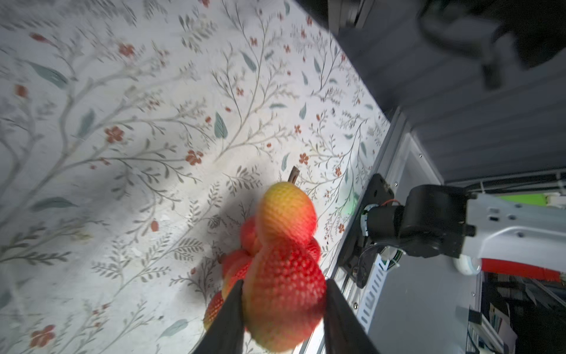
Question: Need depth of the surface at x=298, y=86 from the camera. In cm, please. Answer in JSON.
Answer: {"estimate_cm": 33.9}

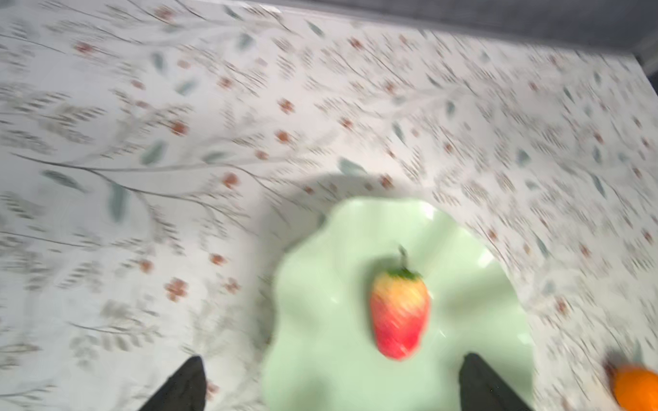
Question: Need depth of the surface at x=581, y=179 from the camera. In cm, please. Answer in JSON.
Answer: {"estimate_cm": 46.4}

